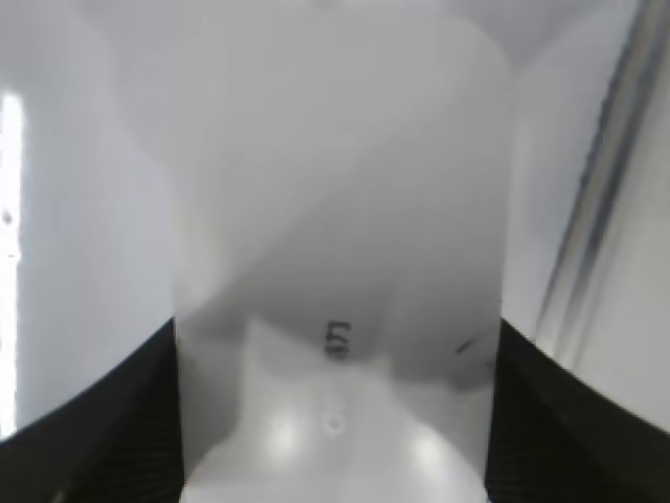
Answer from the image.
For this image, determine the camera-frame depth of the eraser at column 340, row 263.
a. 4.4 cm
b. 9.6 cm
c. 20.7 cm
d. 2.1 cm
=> b.
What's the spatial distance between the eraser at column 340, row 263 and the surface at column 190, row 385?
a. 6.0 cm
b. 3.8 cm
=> b.
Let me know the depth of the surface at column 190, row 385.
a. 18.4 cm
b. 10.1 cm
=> b.
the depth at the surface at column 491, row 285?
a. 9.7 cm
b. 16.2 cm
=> a.
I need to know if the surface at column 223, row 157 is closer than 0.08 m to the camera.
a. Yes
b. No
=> b.
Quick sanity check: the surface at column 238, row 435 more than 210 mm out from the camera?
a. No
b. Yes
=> a.
